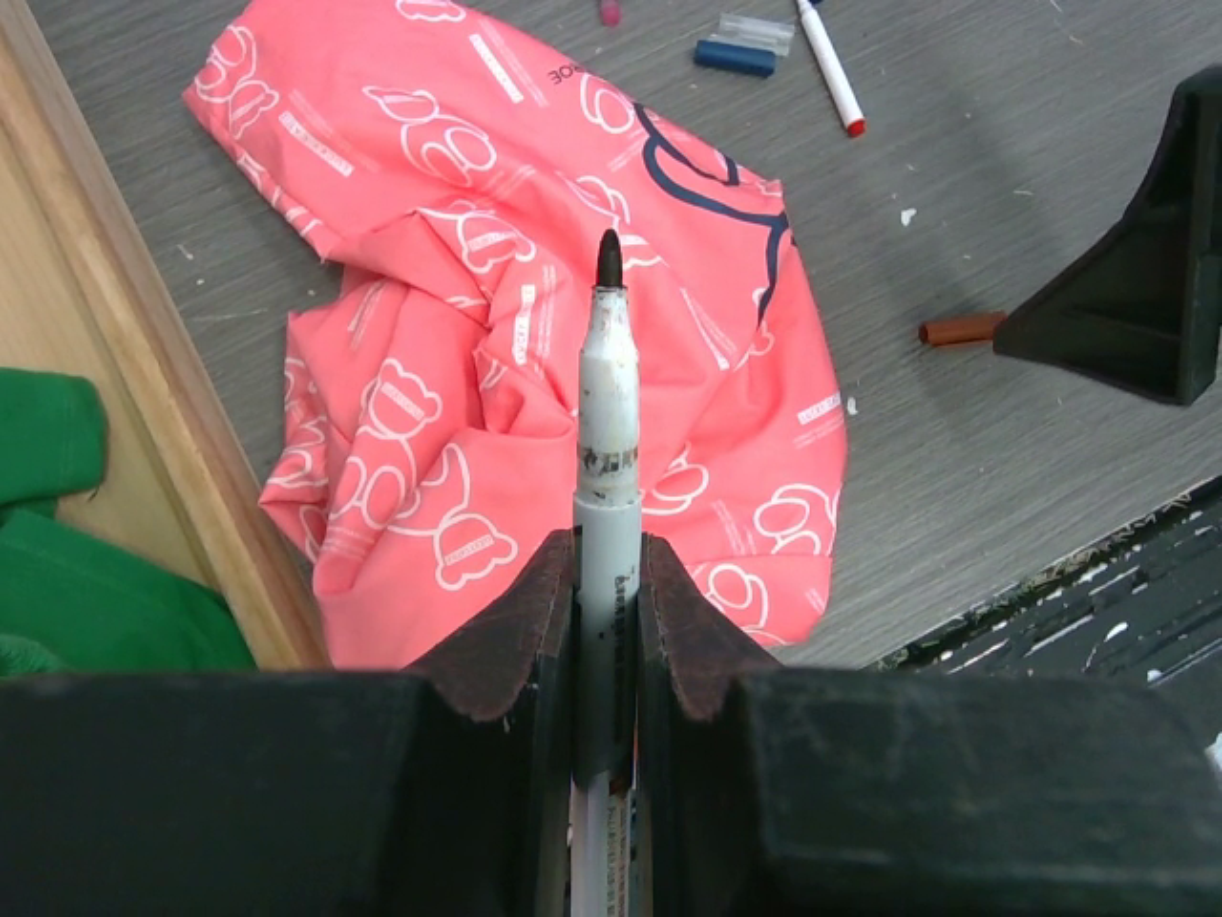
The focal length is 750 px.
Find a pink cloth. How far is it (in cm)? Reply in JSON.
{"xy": [451, 161], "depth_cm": 32.1}
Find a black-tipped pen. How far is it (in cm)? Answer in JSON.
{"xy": [604, 258], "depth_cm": 9.7}
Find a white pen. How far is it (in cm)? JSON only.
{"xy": [608, 402], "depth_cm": 9.8}
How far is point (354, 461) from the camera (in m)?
0.29
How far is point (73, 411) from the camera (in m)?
0.34
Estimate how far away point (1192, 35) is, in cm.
40.6
